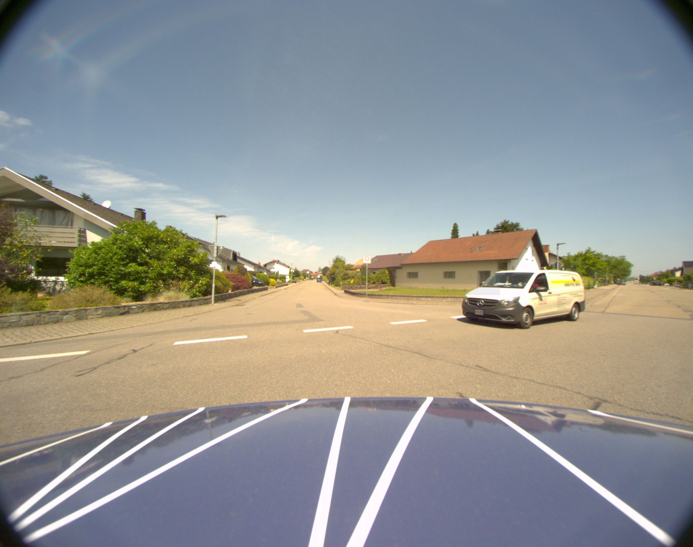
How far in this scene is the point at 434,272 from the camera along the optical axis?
32.6 m

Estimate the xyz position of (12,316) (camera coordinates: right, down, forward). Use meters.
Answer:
(-11.06, 1.33, 8.03)

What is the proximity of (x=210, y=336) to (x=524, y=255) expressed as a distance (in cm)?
3288

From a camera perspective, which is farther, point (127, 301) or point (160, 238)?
point (160, 238)

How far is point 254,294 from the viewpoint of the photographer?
22.8 m

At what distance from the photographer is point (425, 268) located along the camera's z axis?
3360cm

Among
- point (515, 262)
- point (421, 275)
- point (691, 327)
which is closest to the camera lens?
point (691, 327)

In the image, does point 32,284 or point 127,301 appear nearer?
point 127,301

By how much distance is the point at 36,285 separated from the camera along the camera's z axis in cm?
1335

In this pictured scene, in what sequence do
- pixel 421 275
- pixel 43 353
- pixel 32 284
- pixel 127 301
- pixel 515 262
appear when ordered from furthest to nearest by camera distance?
pixel 421 275
pixel 515 262
pixel 32 284
pixel 127 301
pixel 43 353

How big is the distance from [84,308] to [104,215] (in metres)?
12.5

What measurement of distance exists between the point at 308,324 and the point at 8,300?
999cm

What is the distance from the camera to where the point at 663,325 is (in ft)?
28.9

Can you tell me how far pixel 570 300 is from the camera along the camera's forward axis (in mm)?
8359

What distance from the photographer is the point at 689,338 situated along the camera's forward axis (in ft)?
22.6

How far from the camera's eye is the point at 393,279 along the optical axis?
38.7 metres

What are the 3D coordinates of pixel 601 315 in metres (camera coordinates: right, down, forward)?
(11.61, 1.82, 11.13)

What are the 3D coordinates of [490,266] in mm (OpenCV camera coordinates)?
(16767, -1111, 28559)

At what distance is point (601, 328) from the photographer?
8.08 m

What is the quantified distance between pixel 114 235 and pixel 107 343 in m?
10.7

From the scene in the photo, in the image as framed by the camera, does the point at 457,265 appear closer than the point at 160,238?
No

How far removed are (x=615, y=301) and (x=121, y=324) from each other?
1194 inches

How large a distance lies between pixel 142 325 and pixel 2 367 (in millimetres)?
4080
